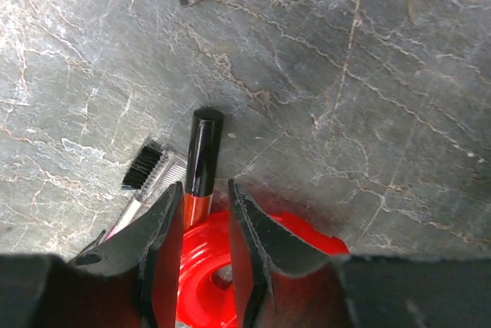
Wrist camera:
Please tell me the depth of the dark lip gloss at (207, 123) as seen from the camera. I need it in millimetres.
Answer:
I'd estimate 150 millimetres.
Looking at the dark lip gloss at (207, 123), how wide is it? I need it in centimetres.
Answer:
1.2 centimetres wide.
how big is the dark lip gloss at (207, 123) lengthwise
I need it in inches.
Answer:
That's around 2.3 inches.
